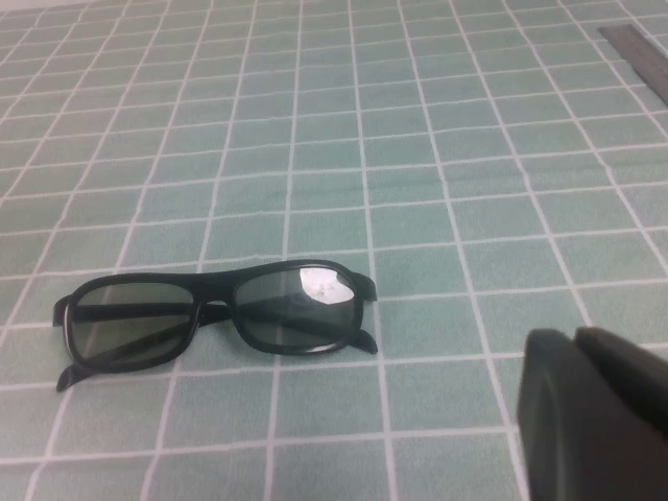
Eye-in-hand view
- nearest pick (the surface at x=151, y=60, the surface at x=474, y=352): the surface at x=474, y=352
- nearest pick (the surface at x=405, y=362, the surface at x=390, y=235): the surface at x=405, y=362
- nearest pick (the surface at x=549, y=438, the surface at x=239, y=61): the surface at x=549, y=438
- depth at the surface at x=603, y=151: 39.6 cm
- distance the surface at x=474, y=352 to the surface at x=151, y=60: 43.1 cm
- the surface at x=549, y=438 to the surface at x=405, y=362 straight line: 18.8 cm
